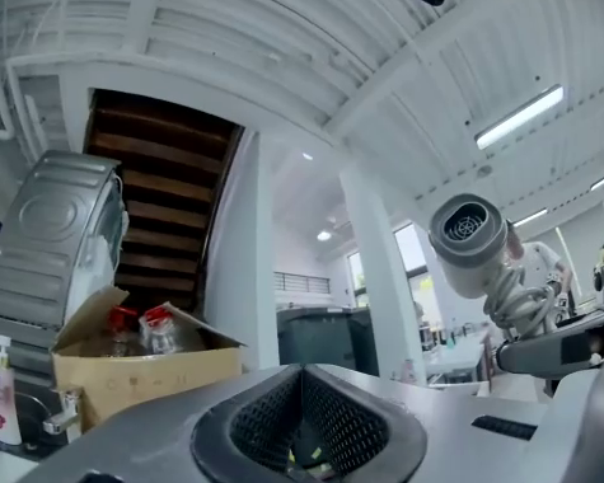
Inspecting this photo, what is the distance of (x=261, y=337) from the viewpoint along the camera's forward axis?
0.762 m

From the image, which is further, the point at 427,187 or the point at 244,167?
the point at 427,187

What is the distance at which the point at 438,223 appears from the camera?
14.9cm

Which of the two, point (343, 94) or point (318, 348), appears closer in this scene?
point (318, 348)

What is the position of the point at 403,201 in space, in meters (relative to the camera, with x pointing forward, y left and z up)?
(2.463, -1.369, 0.568)

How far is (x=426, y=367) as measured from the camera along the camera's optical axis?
1197mm

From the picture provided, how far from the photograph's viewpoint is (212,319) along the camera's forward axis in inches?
64.91

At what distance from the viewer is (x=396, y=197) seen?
2.356 metres

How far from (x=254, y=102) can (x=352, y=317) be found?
1.787 m

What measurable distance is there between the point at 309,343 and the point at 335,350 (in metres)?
0.200

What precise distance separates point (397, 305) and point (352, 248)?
4628 mm

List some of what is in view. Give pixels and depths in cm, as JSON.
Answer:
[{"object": "hair dryer", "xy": [468, 242], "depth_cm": 12.9}]

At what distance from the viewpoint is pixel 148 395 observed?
0.297m

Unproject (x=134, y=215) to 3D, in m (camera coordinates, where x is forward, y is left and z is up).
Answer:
(1.451, 1.535, 0.291)

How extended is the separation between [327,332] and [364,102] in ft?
5.669

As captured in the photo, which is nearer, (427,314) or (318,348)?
(318,348)

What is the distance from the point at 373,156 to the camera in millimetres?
2077

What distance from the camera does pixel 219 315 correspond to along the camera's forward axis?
143.7 centimetres
